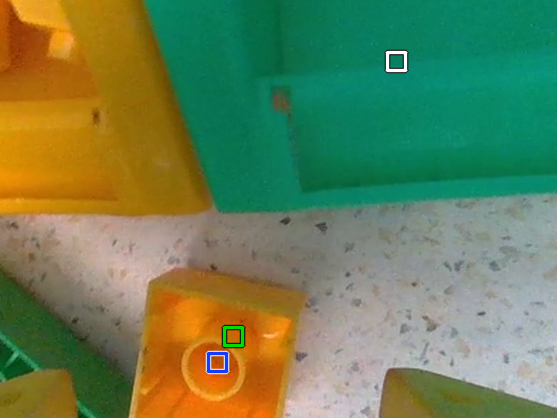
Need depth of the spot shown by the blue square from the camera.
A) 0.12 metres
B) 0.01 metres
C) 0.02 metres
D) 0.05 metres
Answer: A)
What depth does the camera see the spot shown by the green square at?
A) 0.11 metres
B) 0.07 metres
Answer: A)
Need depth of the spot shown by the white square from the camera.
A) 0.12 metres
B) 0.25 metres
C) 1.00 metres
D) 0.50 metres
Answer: A)
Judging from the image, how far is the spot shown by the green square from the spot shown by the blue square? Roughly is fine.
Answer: 0.01 metres
